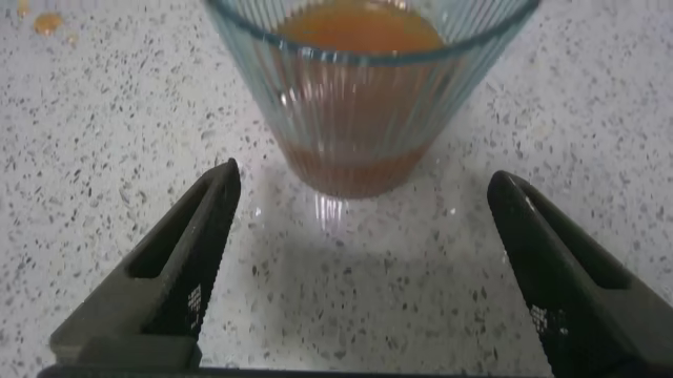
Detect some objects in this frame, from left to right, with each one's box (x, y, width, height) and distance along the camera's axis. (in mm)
- brown liquid: [34, 13, 29, 23], 201 mm
- ribbed glass cup: [205, 0, 334, 197], 87 mm
- brown liquid: [276, 0, 169, 197], 79 mm

